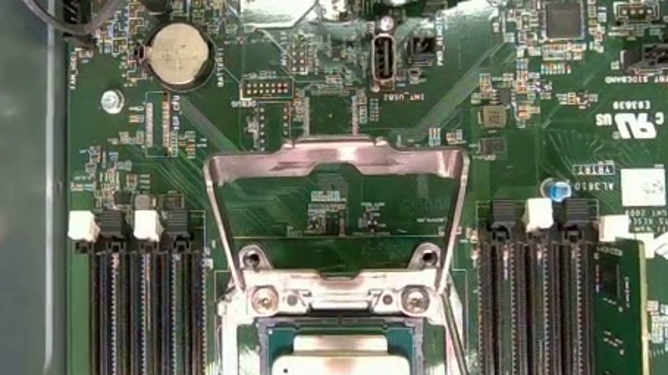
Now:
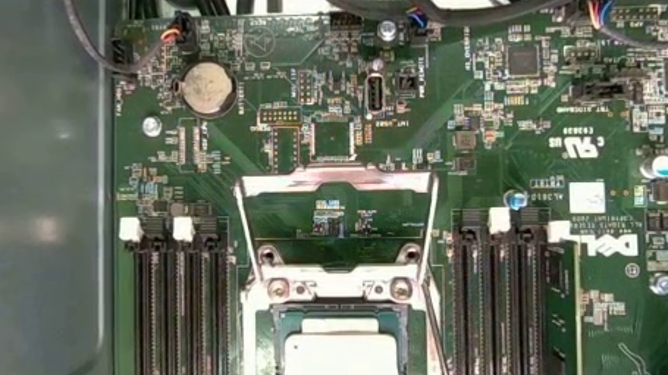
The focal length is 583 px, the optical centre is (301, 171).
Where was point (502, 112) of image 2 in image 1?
[539, 83]
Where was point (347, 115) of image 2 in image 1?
[348, 87]
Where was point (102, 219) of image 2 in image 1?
[50, 214]
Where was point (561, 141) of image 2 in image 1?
[611, 119]
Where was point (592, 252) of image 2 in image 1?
[650, 254]
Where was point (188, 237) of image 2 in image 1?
[153, 235]
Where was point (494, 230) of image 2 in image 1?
[531, 226]
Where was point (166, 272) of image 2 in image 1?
[129, 279]
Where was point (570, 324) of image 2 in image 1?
[631, 345]
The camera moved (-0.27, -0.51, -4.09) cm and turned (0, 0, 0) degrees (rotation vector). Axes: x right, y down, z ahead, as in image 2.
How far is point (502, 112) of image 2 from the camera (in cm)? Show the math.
In image 1: (539, 83)
Lens distortion: small
Corrected for the turn = (539, 83) rotated by (0, 0, 0) degrees = (539, 83)
Parallax in x = 539 − 502 = 37 px
Pixels from centre = 539 − 301 = 238 px
Depth = (focal length × move right − pixels from centre × move ahead) / parallax = (583 × (-0.27) − 238 × (-4.09)) / 37 = (-157.41 − (-973.42)) / 37 = 816.01 / 37 = 22.1 cm
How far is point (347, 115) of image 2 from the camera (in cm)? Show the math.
In image 1: (348, 87)
Lens distortion: small
Corrected for the turn = (348, 87) rotated by (0, 0, 0) degrees = (348, 87)
Parallax in y = 87 − 115 = -28 px
Pixels from centre = 87 − 171 = -84 px
Depth = (focal length × move down − pixels from centre × move ahead) / parallax = (583 × (-0.51) − (-84) × (-4.09)) / (-28) = (-297.33 − 343.56) / (-28) = -640.89 / (-28) = 22.9 cm
